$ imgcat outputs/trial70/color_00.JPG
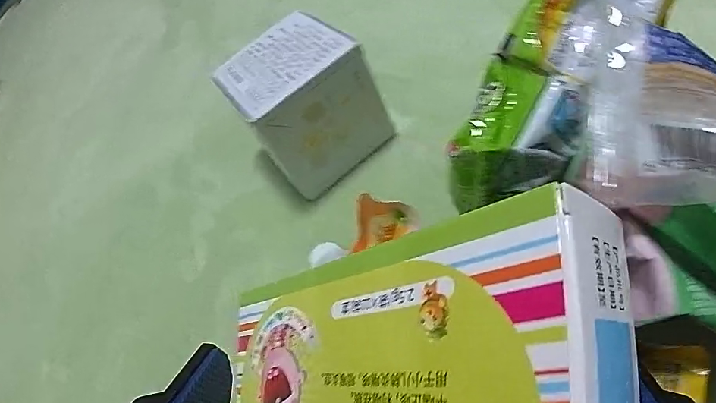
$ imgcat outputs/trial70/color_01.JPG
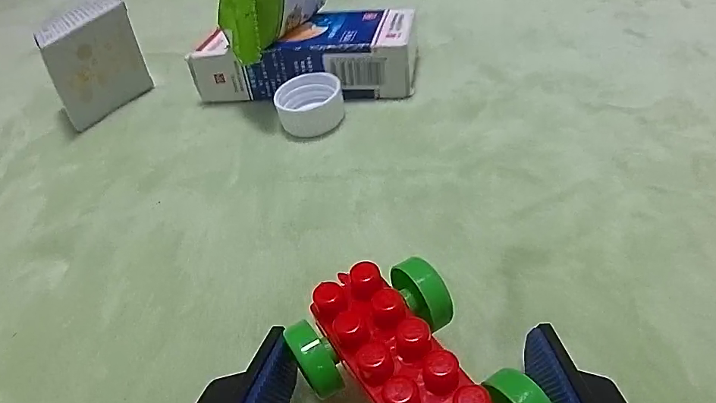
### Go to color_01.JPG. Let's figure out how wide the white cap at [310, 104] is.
About 3.1 centimeters, judging by the image.

